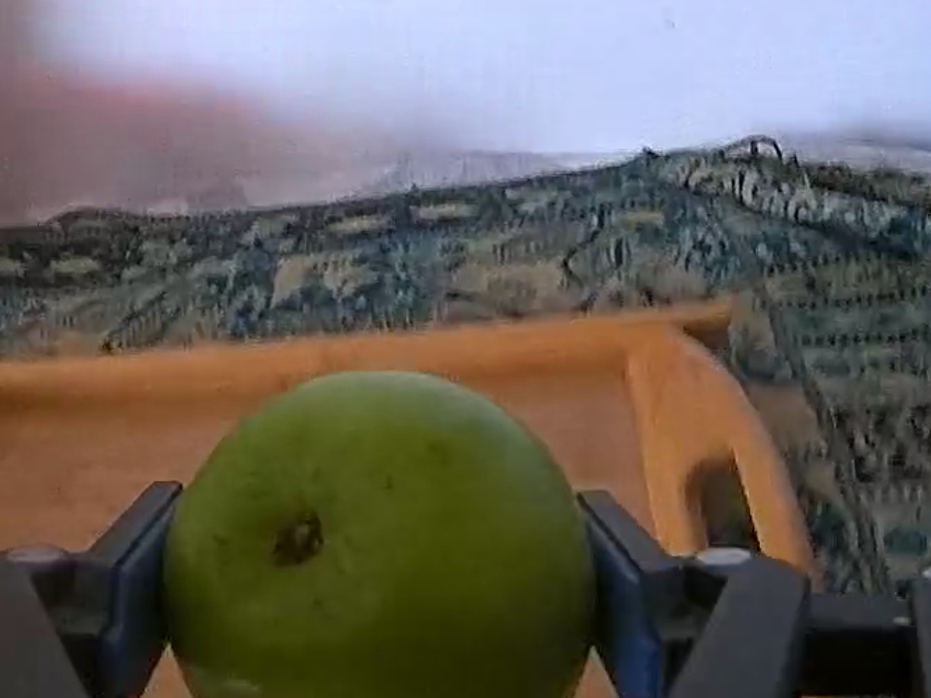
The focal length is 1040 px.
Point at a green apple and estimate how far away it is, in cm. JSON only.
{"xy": [375, 563], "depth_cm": 10.4}
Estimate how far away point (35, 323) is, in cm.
51.8
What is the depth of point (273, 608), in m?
0.105
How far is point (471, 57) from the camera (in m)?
0.647
